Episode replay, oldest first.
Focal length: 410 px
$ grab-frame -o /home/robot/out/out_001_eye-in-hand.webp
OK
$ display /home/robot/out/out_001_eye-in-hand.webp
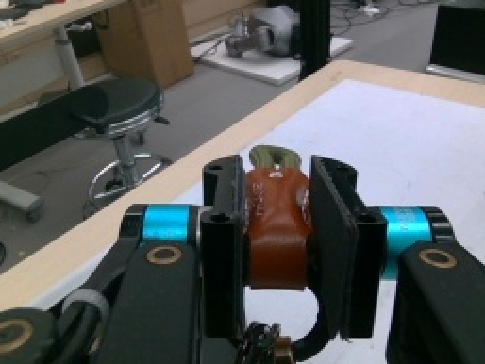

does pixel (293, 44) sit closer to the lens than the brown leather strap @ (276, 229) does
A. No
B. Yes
A. No

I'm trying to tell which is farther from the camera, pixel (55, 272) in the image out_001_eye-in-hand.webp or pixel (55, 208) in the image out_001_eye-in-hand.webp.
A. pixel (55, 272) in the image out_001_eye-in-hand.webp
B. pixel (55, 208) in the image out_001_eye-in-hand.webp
B. pixel (55, 208) in the image out_001_eye-in-hand.webp

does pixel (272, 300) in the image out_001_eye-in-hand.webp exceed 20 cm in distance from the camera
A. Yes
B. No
A. Yes

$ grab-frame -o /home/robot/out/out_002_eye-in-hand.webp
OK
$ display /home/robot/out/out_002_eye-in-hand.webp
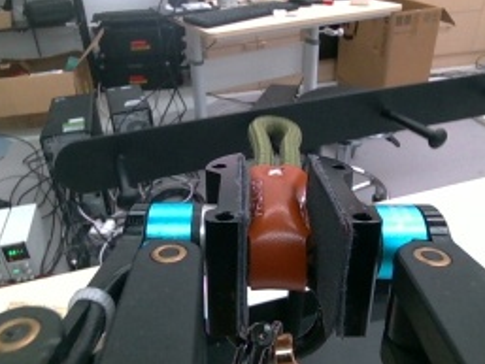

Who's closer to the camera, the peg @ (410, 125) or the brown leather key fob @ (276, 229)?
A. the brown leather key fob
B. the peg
A. the brown leather key fob

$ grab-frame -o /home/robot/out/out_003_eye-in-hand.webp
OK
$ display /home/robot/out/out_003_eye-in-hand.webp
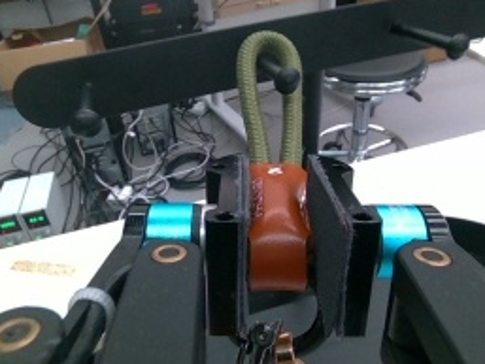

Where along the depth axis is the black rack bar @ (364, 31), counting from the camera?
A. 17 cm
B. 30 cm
A. 17 cm

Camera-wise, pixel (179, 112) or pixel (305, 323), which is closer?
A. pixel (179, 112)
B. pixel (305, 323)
B. pixel (305, 323)

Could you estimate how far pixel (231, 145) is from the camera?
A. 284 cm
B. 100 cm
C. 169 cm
C. 169 cm

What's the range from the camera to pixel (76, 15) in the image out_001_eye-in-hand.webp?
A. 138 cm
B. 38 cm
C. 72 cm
A. 138 cm

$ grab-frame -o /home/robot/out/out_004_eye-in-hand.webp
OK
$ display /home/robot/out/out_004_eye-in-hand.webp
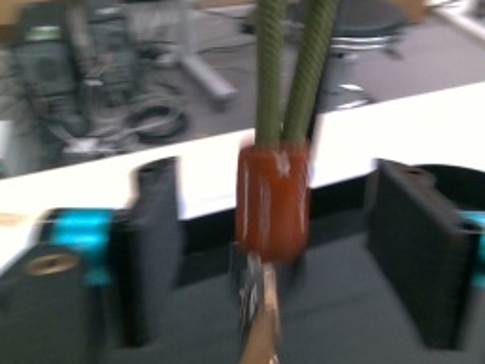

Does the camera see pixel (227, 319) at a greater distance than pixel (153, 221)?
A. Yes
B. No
A. Yes

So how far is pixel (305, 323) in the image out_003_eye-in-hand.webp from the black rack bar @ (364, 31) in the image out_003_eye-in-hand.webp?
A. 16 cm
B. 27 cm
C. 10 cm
A. 16 cm

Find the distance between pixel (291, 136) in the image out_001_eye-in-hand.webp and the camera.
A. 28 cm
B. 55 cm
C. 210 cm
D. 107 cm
B. 55 cm

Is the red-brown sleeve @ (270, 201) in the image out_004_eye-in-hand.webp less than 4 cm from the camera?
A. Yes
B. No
B. No

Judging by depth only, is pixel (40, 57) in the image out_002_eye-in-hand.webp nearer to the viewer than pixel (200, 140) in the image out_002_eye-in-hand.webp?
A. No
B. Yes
A. No

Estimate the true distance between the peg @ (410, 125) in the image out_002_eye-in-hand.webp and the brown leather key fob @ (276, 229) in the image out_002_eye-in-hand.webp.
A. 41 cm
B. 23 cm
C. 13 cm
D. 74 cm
C. 13 cm

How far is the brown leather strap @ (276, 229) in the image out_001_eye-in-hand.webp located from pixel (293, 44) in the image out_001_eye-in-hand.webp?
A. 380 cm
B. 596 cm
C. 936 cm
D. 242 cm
D. 242 cm

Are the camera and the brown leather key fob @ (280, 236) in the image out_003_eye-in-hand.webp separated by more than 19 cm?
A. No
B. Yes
A. No

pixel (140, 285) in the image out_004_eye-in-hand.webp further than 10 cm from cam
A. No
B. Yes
A. No

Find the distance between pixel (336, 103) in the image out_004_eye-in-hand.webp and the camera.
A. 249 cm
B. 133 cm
B. 133 cm

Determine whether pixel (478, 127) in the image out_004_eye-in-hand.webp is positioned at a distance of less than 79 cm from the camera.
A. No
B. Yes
B. Yes

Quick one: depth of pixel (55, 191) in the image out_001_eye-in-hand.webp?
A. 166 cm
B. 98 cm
A. 166 cm

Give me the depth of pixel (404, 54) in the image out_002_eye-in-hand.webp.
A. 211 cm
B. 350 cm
A. 211 cm

